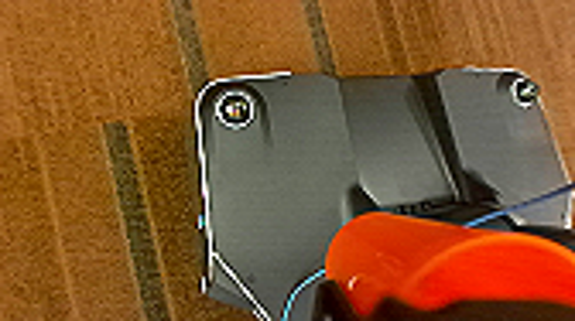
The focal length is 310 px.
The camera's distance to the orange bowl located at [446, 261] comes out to 4.5 inches.
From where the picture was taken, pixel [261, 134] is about 17.8 inches away.
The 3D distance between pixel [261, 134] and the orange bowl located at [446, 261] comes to 14.2 inches.
